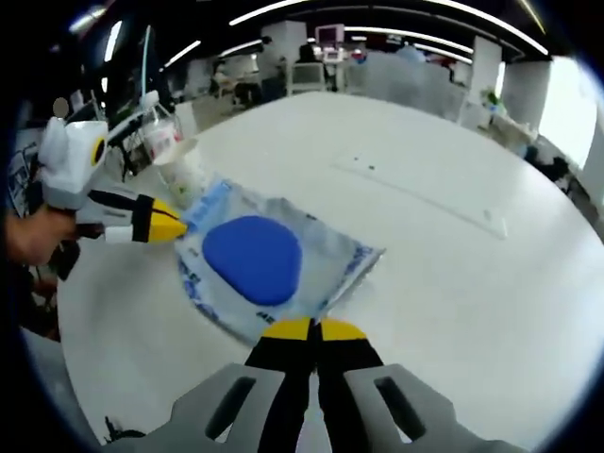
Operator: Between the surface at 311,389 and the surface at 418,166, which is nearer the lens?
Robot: the surface at 311,389
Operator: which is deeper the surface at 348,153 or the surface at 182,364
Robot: the surface at 348,153
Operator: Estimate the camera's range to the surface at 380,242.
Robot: about 19.5 centimetres
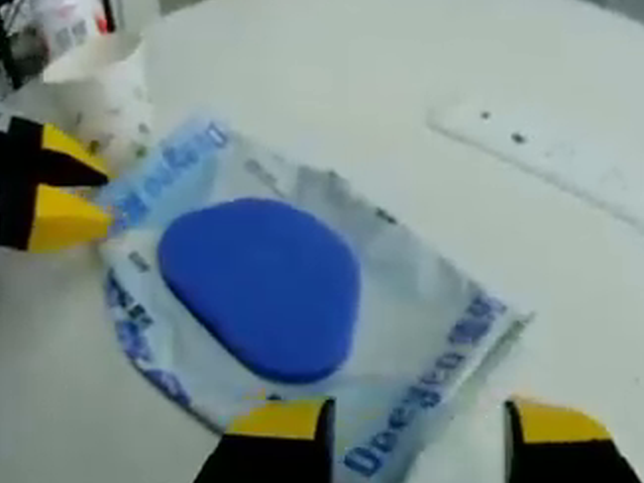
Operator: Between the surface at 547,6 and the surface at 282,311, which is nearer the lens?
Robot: the surface at 282,311
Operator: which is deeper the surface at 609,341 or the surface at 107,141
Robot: the surface at 107,141
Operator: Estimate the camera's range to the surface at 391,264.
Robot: about 18.3 centimetres
